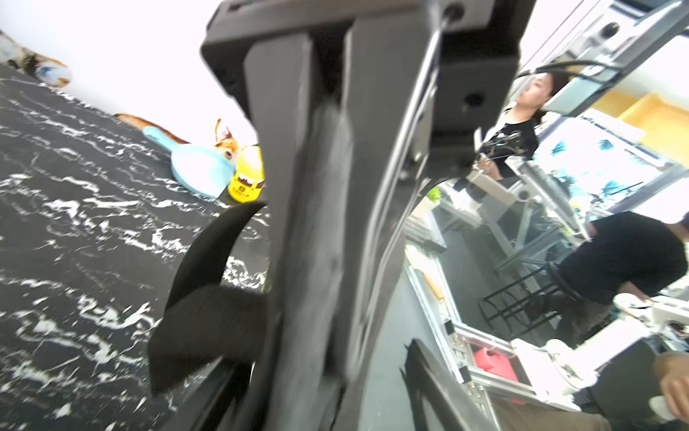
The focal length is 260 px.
What's the depth of the surface at (212, 217) in this frame? No need to be exact.
approx. 0.53 meters
Estimate, in the real 3D scene, the distance from the surface at (229, 390) to the surface at (210, 206). No need to be exact.
approx. 0.56 meters
the depth at the surface at (432, 329)? No need to be exact.
approx. 0.70 meters
For this image, is the surface at (229, 390) less than 0.16 meters away from the camera?
yes
